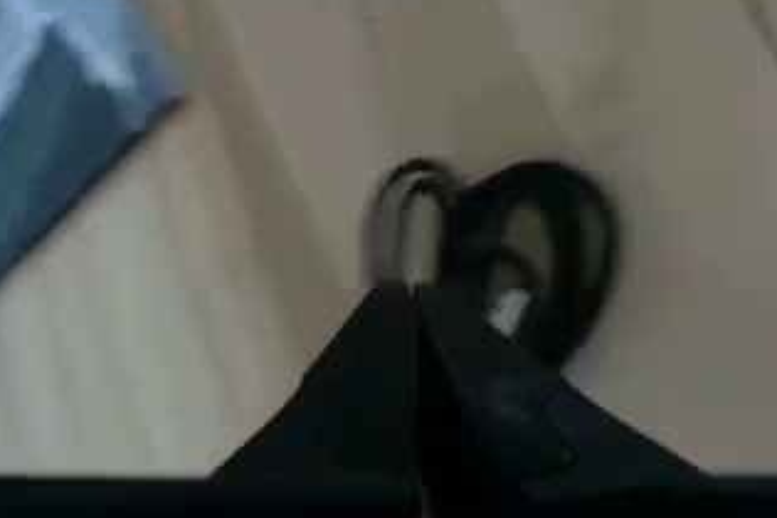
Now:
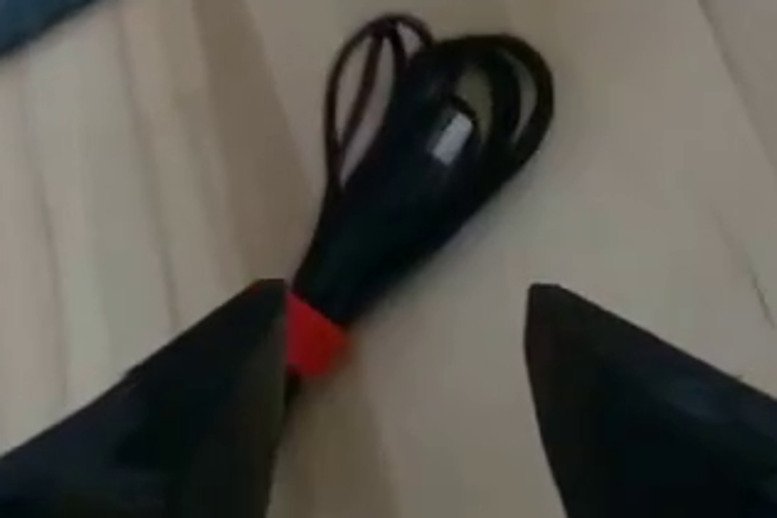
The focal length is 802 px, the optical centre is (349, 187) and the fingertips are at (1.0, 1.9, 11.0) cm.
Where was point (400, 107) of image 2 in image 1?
[452, 257]
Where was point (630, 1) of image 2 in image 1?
[701, 91]
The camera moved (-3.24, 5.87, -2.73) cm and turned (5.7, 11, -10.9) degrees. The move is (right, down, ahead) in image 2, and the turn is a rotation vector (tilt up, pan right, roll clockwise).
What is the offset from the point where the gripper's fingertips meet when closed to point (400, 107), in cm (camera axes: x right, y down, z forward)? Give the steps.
Match in image 1: (452, 257)
Lens distortion: small
Without the rotation = (452, 257) rotated by (-5.7, -11, 10.9) degrees = (276, 341)
Parallax in y = 341 - 107 = 234 px
Pixels from centre = 341 - 187 = 154 px
Depth = (focal length * move down - pixels from centre * move ahead) / parallax = (802 * 5.87 - 154 * (-2.73)) / 234 = (4707.74 - (-420.42)) / 234 = 5128.16 / 234 = 21.9 cm
Right of the camera = (x - centre x) * depth / focal length = (400 - 349) * 21.9 / 802 = 1.4 cm
Down from the camera = (y - centre y) * depth / focal length = (107 - 187) * 21.9 / 802 = -2.2 cm
From the fingertips = (right, down, depth) - fingertips = (1.4, -2.2, 21.9) - (1.0, 1.9, 11.0) = (0.4, -4.1, 10.9) cm
Between the fingers? no
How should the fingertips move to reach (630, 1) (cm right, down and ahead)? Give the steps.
Match in image 1: (701, 91)
Lens distortion: small
Without the rotation = (701, 91) rotated by (-5.7, -11, 10.9) degrees = (533, 224)
Parallax in y = 224 - 1 = 223 px
Pixels from centre = 224 - 187 = 37 px
Depth = (focal length * move down - pixels from centre * move ahead) / parallax = (802 * 5.87 - 37 * (-2.73)) / 223 = (4707.74 - (-101.01)) / 223 = 4808.75 / 223 = 21.6 cm
Right of the camera = (x - centre x) * depth / focal length = (630 - 349) * 21.6 / 802 = 7.6 cm
Down from the camera = (y - centre y) * depth / focal length = (1 - 187) * 21.6 / 802 = -5.0 cm
From the fingertips = (right, down, depth) - fingertips = (7.6, -5.0, 21.6) - (1.0, 1.9, 11.0) = (6.6, -6.9, 10.6) cm
Between the fingers? no
